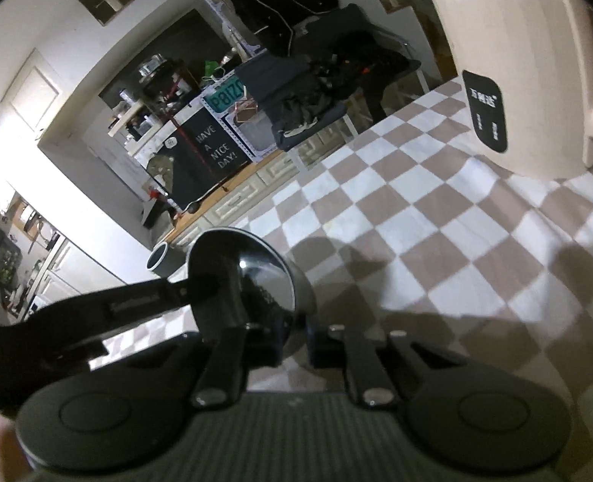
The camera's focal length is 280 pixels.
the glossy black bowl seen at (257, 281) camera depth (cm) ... 21.3
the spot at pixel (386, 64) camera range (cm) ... 129.2
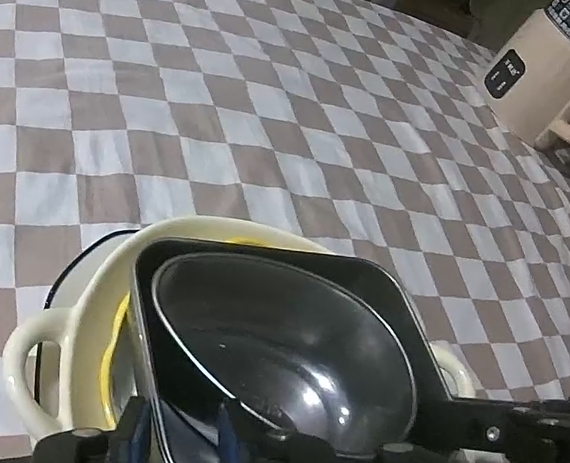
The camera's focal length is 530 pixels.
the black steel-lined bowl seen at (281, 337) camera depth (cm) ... 21.0
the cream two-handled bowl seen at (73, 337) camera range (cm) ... 19.1
